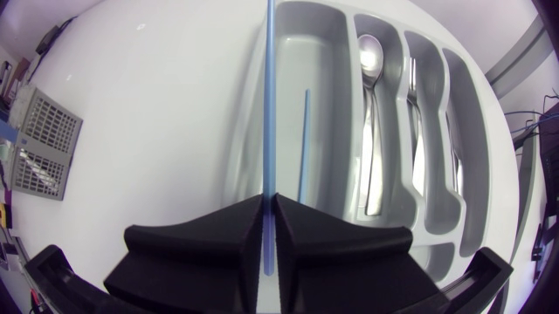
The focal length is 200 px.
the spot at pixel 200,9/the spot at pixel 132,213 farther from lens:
The spot at pixel 200,9
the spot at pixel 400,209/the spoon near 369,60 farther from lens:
The spoon near 369,60
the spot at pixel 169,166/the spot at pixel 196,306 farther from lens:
The spot at pixel 169,166
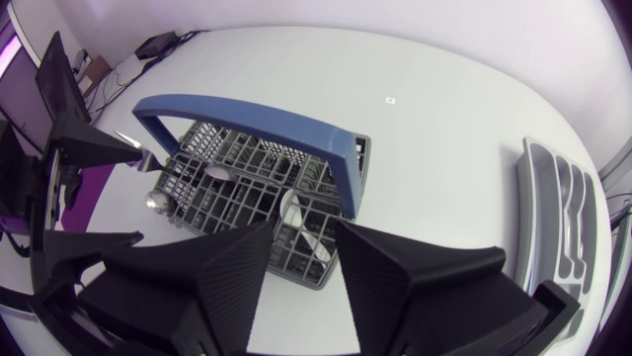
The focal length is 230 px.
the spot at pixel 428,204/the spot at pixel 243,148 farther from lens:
The spot at pixel 428,204
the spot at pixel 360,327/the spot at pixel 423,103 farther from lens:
The spot at pixel 423,103
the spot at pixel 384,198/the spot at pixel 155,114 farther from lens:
The spot at pixel 384,198
